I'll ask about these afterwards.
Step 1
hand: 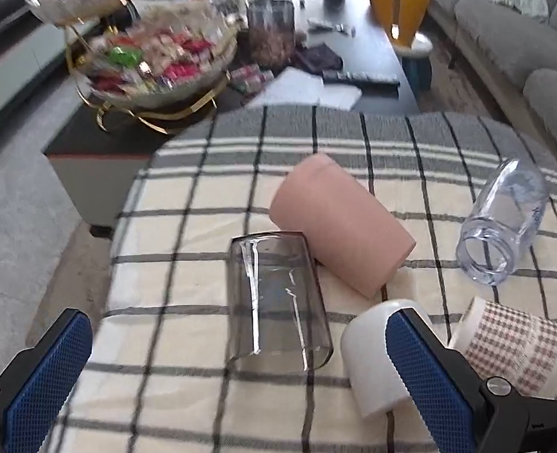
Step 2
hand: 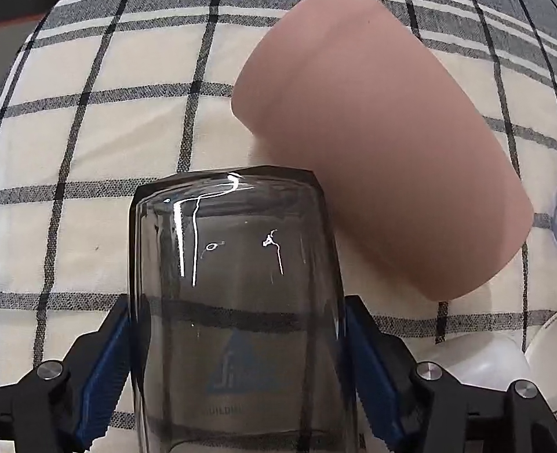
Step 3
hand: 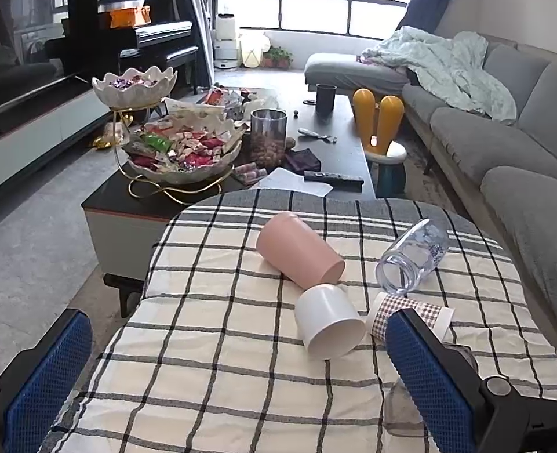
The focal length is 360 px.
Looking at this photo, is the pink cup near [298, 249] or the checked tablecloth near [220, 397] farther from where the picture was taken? The pink cup.
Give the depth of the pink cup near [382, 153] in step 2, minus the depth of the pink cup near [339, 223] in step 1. -6.2 inches.
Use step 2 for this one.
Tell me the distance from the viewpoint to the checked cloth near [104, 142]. 6.0 inches.
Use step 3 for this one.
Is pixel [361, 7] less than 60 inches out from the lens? No.
